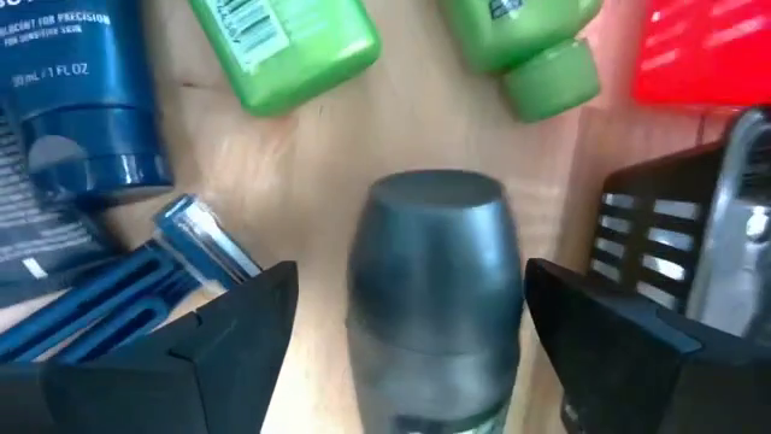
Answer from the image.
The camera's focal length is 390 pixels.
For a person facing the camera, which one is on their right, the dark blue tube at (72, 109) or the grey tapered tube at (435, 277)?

The dark blue tube

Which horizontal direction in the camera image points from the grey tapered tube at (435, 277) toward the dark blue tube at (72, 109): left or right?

Left

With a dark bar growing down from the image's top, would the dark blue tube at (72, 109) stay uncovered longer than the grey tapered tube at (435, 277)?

No

